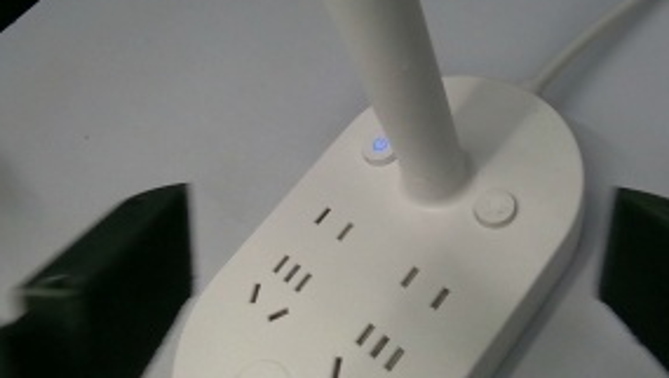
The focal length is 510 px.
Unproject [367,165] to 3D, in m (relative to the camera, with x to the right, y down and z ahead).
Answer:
(0.013, -0.010, 0.205)

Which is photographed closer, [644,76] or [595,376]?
[595,376]

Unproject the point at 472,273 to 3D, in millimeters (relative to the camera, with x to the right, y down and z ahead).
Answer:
(45, 28, 167)

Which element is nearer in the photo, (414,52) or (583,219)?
(414,52)

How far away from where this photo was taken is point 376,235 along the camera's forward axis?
186mm

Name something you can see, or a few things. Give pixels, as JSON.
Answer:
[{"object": "small blue light", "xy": [381, 144]}]

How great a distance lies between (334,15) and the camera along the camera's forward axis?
0.12 meters

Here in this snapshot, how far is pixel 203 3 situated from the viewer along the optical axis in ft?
1.22

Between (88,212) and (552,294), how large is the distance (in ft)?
0.82

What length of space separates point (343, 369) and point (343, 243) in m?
0.04

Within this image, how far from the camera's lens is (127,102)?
0.34 m

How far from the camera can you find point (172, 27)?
371 mm

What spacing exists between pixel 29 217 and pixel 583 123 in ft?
1.03

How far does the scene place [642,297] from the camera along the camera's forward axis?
84 millimetres

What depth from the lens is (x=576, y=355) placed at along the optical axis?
171 millimetres

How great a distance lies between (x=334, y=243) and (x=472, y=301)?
5.5cm

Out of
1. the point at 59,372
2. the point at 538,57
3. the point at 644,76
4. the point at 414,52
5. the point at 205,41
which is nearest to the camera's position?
the point at 59,372

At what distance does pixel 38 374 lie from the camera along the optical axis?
65mm
